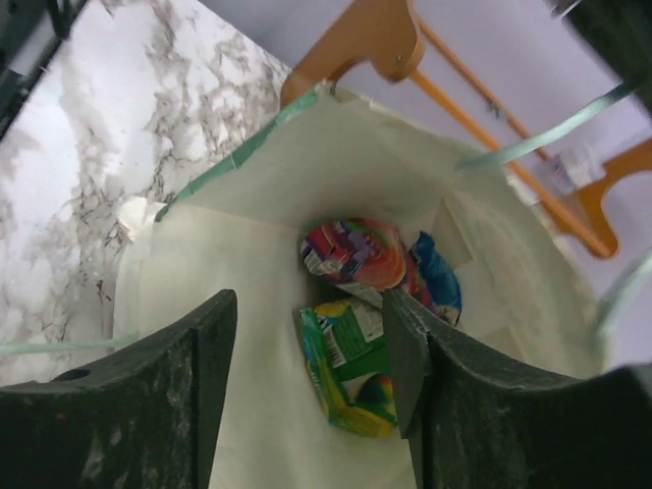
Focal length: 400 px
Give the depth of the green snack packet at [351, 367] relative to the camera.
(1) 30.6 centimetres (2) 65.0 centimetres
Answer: 1
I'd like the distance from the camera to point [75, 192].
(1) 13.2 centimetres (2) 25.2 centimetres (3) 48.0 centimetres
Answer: 2
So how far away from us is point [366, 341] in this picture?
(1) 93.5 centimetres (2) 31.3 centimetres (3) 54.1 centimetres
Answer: 2
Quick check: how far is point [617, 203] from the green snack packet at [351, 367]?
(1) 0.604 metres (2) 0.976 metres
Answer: 1
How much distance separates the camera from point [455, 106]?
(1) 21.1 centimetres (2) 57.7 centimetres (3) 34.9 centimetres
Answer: 3
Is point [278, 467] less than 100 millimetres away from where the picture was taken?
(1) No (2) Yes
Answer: 1
